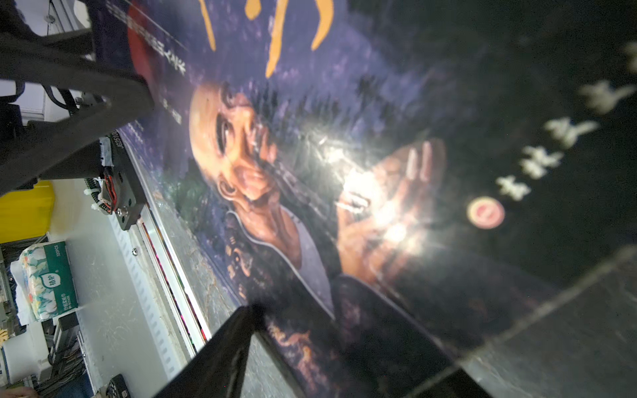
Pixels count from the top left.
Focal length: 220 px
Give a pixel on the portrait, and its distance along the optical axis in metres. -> (241, 155), 0.080 meters
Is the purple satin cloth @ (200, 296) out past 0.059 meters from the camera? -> This image doesn't seem to have a purple satin cloth in it.
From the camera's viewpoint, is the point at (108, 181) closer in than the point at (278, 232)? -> No
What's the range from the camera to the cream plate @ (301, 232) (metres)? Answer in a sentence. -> This photo doesn't show any cream plate.
